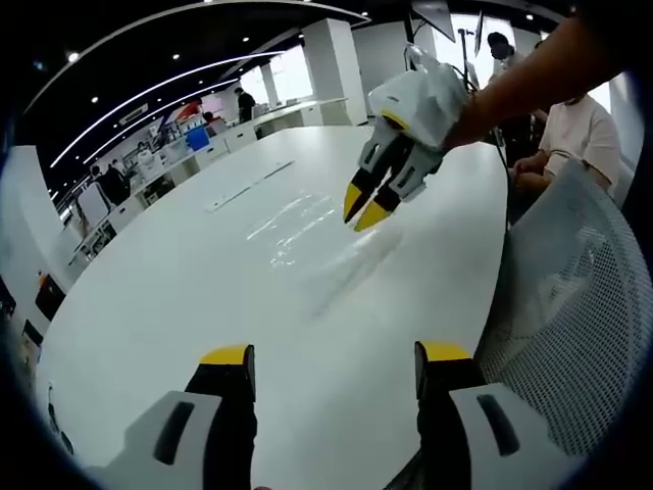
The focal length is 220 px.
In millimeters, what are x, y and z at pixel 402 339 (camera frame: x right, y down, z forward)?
(66, 88, 188)

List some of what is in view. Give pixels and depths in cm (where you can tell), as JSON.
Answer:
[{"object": "clear plastic zip bag", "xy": [294, 228]}, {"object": "seated person", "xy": [576, 128]}, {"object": "white table", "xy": [184, 296], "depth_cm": 28.3}, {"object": "thin strip", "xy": [249, 185], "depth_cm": 55.9}]

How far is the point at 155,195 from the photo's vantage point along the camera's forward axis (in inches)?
122.84

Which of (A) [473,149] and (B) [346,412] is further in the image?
(A) [473,149]

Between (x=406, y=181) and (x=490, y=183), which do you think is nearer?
(x=406, y=181)

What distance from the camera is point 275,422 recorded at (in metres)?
0.144

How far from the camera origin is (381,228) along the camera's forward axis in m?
0.320

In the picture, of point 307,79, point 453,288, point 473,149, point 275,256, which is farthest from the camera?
point 307,79

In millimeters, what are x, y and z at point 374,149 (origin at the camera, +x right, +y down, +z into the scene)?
(47, -114, 229)

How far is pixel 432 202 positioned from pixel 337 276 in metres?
0.219

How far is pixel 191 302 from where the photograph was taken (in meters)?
0.272

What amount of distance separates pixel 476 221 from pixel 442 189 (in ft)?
0.362

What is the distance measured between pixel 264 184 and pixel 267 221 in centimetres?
19.5

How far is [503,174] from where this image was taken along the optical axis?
0.392m

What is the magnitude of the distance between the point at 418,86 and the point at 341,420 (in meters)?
0.282

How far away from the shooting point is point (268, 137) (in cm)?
112.8

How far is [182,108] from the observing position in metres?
4.021

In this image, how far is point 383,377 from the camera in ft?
0.540
